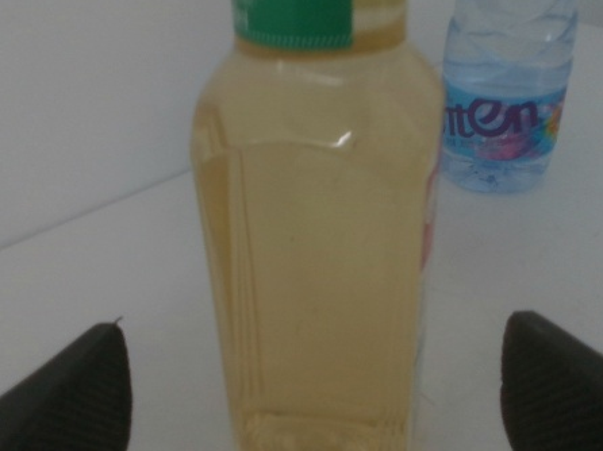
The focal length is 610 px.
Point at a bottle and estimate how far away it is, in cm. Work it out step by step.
Pixel: (510, 41)
Edges: (444, 68), (567, 83)
Span in the image = sqrt((567 - 444)^2 + (83 - 68)^2) = 124 px
Real span ≈ 6.2 cm
Depth = focal length * real span / span in the image = 610 * 6.2 / 124 = 30.5 cm
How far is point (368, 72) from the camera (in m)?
0.47
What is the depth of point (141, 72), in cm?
34.6
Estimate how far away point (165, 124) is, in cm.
37.4
